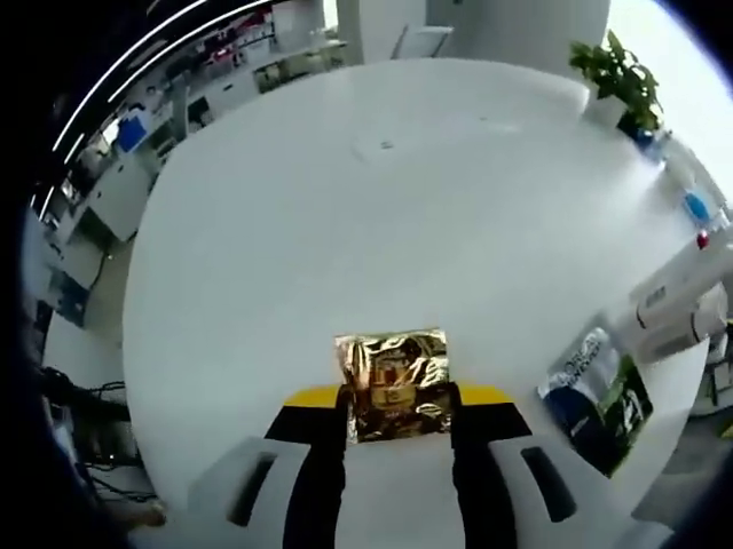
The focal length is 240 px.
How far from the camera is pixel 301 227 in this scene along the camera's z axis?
0.788 ft

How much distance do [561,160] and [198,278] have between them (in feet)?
1.827

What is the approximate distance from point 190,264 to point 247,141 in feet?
0.931

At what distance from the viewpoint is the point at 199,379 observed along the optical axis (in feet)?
0.553

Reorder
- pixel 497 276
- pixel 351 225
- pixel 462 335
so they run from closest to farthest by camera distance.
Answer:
pixel 462 335 → pixel 497 276 → pixel 351 225

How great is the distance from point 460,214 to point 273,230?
0.203 m

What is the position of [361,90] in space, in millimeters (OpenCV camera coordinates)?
(-67, -435, 425)

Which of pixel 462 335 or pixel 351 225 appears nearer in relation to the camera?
pixel 462 335

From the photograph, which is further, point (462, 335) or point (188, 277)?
point (188, 277)

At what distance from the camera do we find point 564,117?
1.324 ft

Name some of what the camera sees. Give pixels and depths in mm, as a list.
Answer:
- white table (378, 217): 239 mm

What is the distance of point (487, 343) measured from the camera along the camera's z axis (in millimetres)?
179

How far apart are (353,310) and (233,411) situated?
0.147m

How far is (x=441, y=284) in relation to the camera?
205mm

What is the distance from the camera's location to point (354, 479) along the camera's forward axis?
135mm

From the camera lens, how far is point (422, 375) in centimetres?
12.4

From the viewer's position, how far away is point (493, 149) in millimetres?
297

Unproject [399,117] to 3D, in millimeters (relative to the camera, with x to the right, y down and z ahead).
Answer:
(15, -279, 344)
